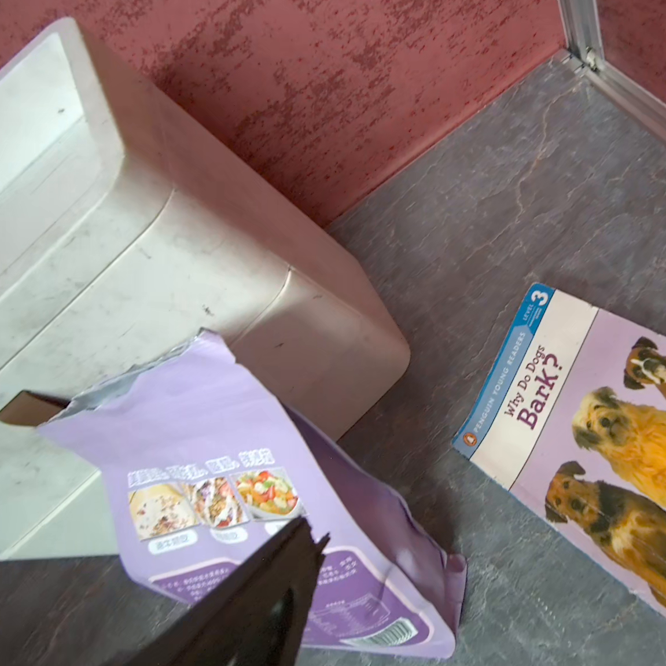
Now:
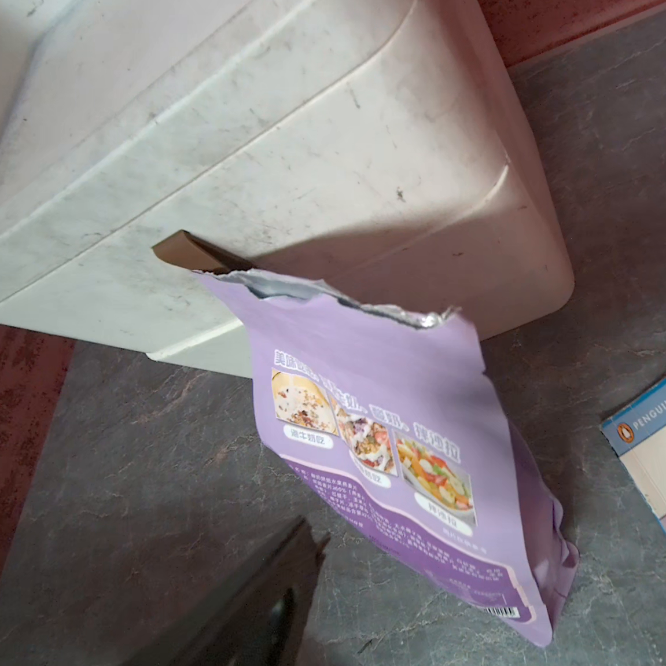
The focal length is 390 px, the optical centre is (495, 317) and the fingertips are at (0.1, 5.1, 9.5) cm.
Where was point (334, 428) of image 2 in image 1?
[193, 518]
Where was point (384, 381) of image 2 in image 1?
[208, 429]
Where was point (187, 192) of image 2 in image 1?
[25, 354]
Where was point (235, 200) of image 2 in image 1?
[68, 350]
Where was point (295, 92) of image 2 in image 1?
[99, 260]
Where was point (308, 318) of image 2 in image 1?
[135, 406]
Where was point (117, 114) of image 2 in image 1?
out of view
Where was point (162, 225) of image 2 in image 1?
[4, 390]
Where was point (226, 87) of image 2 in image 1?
[46, 269]
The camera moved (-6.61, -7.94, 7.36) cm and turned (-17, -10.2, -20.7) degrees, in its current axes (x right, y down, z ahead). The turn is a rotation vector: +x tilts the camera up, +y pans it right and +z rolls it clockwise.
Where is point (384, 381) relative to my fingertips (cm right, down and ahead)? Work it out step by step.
Match in image 1: (208, 429)
Lens distortion: small
Corrected for the turn = (208, 429) rotated by (17, 10.2, 20.7) degrees = (305, 223)
Disparity in y = 223 - 381 = -158 px
Pixels from centre = 223 - 317 = -94 px
Depth = (focal length × move down - pixels from centre × move ahead) / disparity = (390 × (-7.94) - (-94) × 7.36) / (-158) = (-3096.6 - (-691.84)) / (-158) = -2404.76 / (-158) = 15.2 cm
Right of the camera ≈ -4.4 cm
Down from the camera ≈ 2.3 cm
Offset = (right, down, depth) - fingertips = (-4.4, 2.3, 15.2) - (0.1, 5.1, 9.5) = (-4.5, -2.8, 5.7) cm
Between the fingers? no
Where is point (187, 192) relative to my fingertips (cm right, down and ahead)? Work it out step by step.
Match in image 1: (25, 354)
Lens distortion: small, but non-square pixels can throw off triangulation
Depth by eye ≈ 14.5 cm
Right of the camera ≈ -11.5 cm
Down from the camera ≈ -4.3 cm
Offset = (right, down, depth) - fingertips = (-11.5, -4.3, 14.5) - (0.1, 5.1, 9.5) = (-11.6, -9.4, 5.0) cm
Between the fingers? no
